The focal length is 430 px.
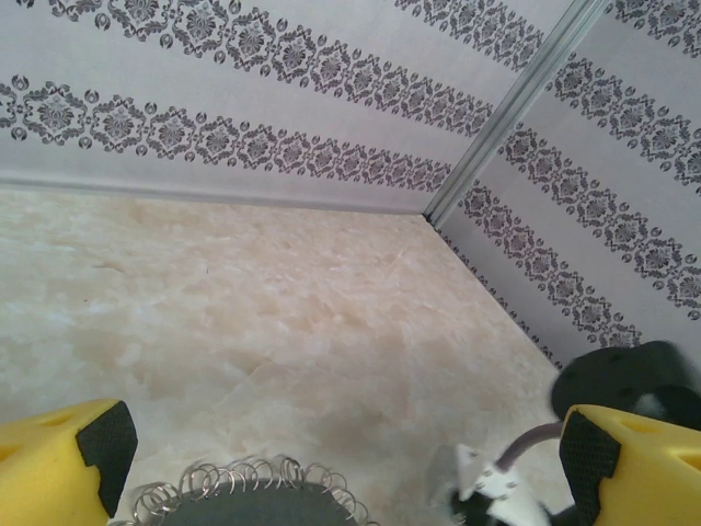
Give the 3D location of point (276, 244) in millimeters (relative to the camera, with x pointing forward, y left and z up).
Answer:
(578, 89, 29)

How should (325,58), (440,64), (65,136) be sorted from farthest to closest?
(440,64) → (325,58) → (65,136)

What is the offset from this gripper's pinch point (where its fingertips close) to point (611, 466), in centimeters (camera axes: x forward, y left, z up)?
(-1.6, -4.8, -0.2)

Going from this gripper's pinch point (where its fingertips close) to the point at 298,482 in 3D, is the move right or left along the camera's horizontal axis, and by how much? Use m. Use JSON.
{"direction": "left", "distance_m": 0.038}

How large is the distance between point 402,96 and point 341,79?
0.409 ft

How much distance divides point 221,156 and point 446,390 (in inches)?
16.58

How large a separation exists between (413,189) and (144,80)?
0.54 m

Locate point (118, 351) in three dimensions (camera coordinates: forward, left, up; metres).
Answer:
(0.365, 0.191, -0.072)

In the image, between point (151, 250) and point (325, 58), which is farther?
point (325, 58)

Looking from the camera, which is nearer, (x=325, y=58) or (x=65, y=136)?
(x=65, y=136)

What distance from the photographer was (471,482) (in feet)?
0.80

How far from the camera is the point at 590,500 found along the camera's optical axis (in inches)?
3.32

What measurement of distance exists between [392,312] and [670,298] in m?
0.43

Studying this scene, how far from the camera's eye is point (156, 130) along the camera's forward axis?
0.51m

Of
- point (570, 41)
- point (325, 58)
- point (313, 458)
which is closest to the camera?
point (313, 458)

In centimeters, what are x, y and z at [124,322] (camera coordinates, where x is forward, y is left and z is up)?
(38.8, 19.8, -5.1)

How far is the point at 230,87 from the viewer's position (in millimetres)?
520

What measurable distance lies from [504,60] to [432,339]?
19.27 inches

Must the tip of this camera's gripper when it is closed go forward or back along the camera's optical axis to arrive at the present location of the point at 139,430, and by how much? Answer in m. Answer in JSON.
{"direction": "forward", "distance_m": 0.233}

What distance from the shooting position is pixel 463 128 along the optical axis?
0.80m

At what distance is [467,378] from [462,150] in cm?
48.0

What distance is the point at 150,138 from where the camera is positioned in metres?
0.51

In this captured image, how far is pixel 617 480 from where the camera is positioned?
0.08m

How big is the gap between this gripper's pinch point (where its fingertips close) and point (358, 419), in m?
0.36

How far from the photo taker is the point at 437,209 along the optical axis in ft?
3.04

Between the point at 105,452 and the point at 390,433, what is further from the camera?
the point at 390,433

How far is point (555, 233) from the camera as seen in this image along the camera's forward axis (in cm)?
76.2
